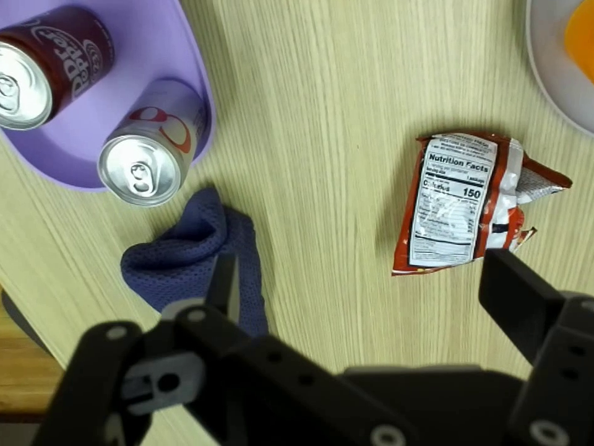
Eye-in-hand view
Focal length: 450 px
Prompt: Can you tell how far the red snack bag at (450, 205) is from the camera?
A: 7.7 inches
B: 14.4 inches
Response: B

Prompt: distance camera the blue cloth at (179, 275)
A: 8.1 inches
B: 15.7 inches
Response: B

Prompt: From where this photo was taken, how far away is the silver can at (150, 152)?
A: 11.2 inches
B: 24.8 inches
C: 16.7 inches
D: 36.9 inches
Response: A

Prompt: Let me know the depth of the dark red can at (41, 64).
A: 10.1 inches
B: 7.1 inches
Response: A

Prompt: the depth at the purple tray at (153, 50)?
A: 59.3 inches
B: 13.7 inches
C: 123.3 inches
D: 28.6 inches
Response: B

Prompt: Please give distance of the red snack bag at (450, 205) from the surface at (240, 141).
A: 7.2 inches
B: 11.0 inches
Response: A

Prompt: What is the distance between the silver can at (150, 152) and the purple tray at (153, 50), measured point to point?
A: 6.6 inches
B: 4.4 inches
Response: B

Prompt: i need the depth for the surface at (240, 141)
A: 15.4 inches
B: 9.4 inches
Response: A

